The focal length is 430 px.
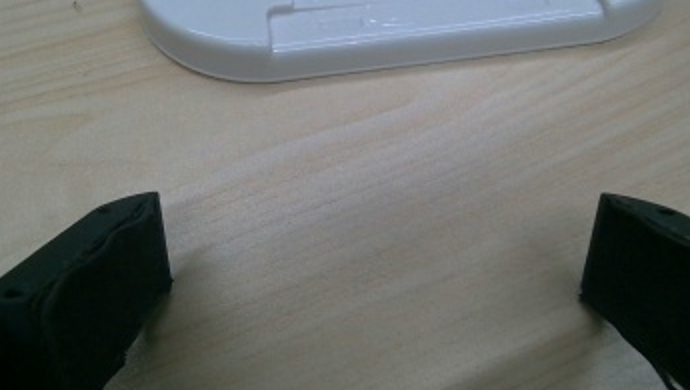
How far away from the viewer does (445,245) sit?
10.2 centimetres

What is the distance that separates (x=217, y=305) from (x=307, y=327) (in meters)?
0.021

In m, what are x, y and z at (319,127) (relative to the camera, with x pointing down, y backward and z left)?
(-0.018, -0.115, 0.007)

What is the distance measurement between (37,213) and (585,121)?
0.143 meters

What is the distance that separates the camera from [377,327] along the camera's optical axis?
94mm

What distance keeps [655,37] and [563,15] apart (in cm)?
3.5

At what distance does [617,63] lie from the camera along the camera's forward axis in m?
0.126

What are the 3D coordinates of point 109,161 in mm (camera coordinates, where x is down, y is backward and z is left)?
(-9, -110, 61)

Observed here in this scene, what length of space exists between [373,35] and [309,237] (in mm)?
57

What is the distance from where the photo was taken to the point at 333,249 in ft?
0.332

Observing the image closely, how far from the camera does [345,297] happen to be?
9.6 cm

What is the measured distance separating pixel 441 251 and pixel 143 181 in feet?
0.248

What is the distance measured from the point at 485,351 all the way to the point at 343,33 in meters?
0.085

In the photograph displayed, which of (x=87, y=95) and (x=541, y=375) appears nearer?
(x=541, y=375)

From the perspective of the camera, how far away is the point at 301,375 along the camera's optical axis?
89 mm

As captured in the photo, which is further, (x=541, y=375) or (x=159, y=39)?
(x=159, y=39)

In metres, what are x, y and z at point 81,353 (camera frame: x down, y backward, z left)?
(0.023, -0.062, 0.038)

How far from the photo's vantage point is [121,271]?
0.232 ft

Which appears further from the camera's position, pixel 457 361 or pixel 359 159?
pixel 359 159

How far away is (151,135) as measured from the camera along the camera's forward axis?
4.48 inches

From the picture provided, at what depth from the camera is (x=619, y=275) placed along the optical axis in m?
0.079
